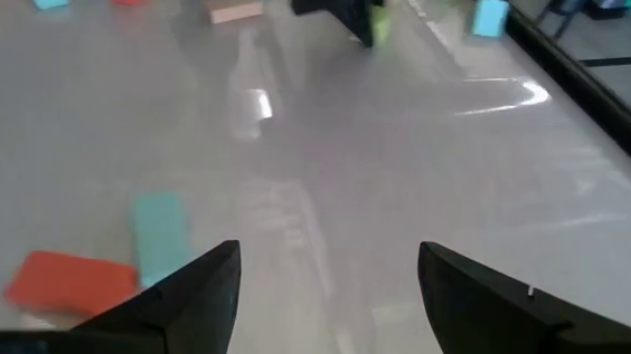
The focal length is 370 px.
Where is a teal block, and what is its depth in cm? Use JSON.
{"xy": [159, 237], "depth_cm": 22.3}
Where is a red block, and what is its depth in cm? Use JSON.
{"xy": [68, 283], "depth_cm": 20.2}
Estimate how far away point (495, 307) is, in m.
0.07
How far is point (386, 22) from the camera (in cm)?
39.7
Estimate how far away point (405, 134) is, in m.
0.31
